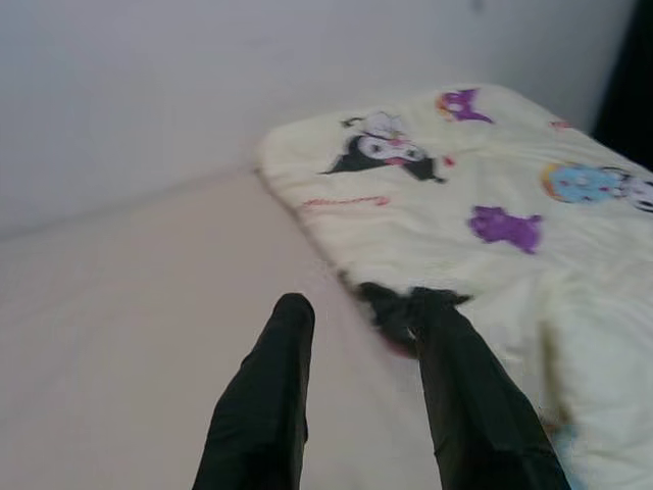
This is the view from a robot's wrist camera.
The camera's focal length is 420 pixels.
Q1. By what amount is pixel (x=398, y=381) deeper than pixel (x=245, y=376)? Round it.
A1. 41 cm

Q2. By what amount is pixel (x=382, y=431) deeper than pixel (x=264, y=368)? Round it.
A2. 37 cm

Q3. By what amount is pixel (x=407, y=97) deeper than pixel (x=629, y=347)? Round it.
A3. 51 cm

